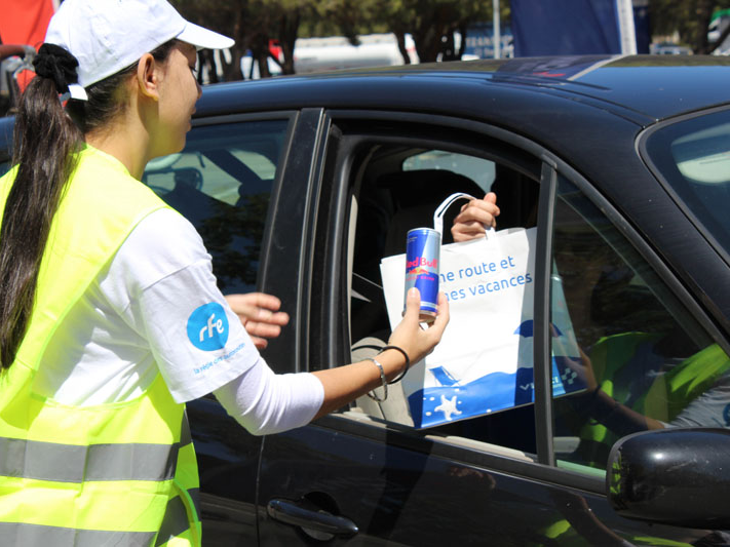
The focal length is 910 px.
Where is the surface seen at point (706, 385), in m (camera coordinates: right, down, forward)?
(0.55, 0.18, 1.44)

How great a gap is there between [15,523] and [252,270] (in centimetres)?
82

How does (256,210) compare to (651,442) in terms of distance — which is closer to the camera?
(651,442)

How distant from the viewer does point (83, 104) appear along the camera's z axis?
1.46 m

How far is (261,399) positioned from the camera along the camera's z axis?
1.38m

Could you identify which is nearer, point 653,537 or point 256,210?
point 653,537

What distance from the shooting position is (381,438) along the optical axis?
68.1 inches

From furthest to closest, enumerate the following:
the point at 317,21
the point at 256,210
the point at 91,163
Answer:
the point at 317,21, the point at 256,210, the point at 91,163

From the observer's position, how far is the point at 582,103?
1652 millimetres

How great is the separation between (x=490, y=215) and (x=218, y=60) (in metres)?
40.2

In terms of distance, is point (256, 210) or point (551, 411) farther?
point (256, 210)

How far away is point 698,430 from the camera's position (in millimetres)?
1238

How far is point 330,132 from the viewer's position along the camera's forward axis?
6.55 ft

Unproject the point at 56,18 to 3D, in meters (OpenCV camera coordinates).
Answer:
(-0.51, -0.42, 1.50)

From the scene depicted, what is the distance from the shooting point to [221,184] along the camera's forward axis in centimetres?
222

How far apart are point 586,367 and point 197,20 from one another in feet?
87.8

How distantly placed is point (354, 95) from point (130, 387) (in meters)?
0.89

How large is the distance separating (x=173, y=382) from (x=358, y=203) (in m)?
0.97

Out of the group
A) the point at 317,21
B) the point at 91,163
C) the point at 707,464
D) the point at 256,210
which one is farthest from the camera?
the point at 317,21

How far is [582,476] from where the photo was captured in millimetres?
1480

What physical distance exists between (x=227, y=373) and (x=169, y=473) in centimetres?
21

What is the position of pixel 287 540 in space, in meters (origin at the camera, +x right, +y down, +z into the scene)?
(-0.15, 0.51, 1.74)

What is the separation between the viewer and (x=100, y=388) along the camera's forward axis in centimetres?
138
